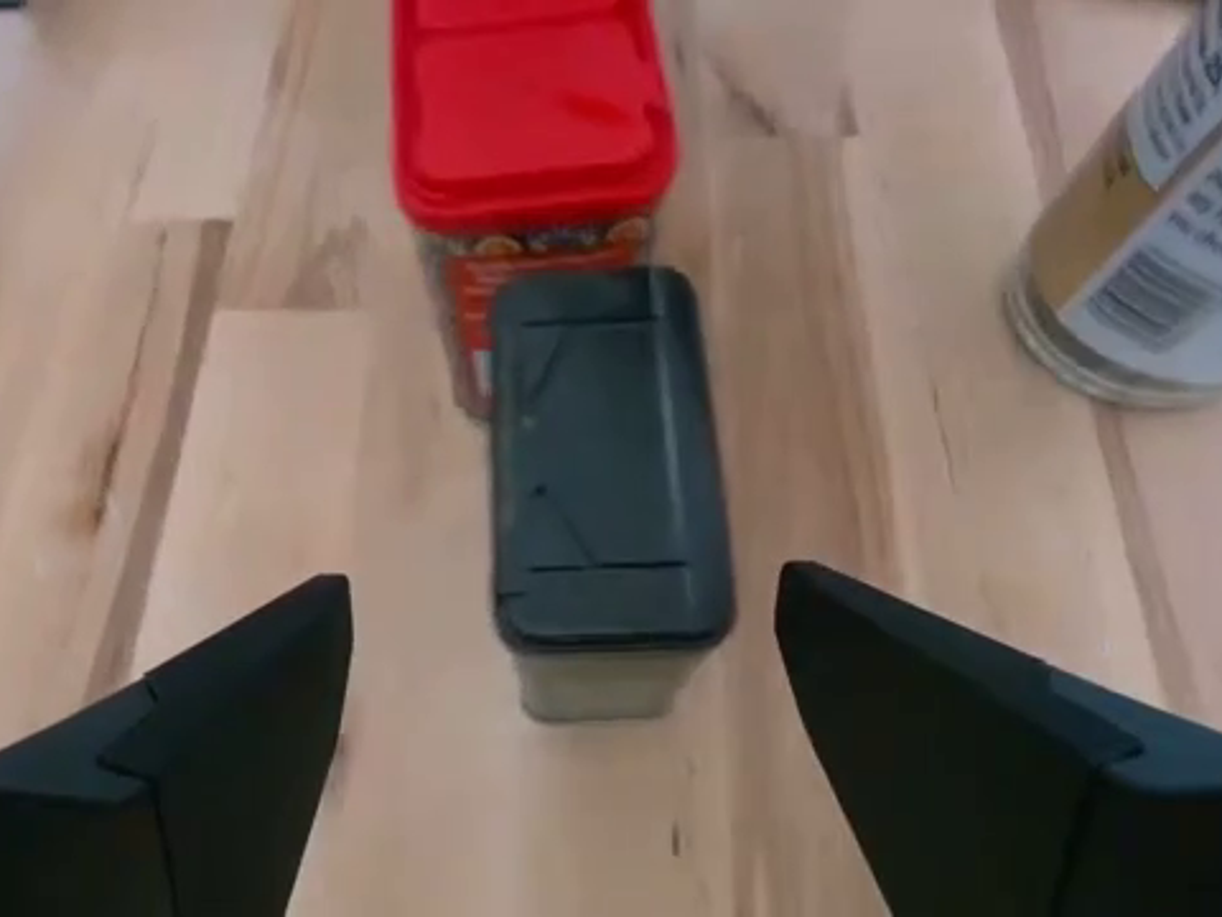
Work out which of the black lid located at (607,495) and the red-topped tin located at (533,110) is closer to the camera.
black lid
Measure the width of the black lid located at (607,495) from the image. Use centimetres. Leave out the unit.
3
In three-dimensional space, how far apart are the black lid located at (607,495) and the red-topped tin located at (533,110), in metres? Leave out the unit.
0.07
